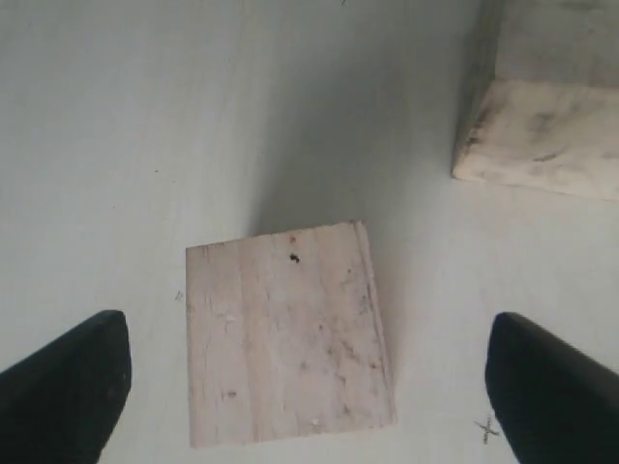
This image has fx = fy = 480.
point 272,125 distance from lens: 235 millimeters
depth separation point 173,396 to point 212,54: 48 millimeters
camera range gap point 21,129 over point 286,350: 125 millimeters
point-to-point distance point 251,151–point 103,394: 147 millimeters
